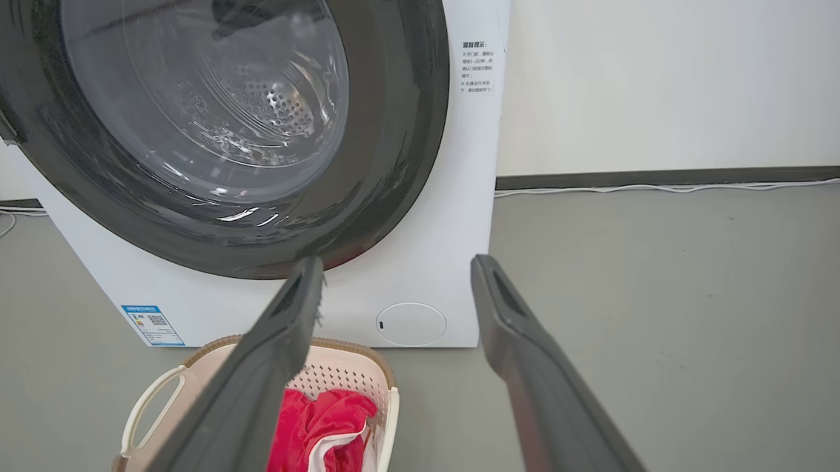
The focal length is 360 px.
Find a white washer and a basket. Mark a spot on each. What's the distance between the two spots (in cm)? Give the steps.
White washer: pixel (86, 18), depth ≈ 38.3 cm
Basket: pixel (347, 365), depth ≈ 55.7 cm
Offset in the image plane ≈ 51.3 cm
Depth offset = 55.7 - 38.3 = 17.4 cm
Straight-line distance = √(offset in the image plane² + depth offset²) = √(51.3² + 17.4²) = 54.2 cm
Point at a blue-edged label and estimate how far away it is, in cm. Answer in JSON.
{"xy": [149, 318], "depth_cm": 68.3}
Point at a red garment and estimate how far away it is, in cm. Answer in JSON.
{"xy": [333, 415], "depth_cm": 49.7}
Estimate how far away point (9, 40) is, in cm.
36.6
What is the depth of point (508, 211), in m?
1.047
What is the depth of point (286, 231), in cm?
49.5
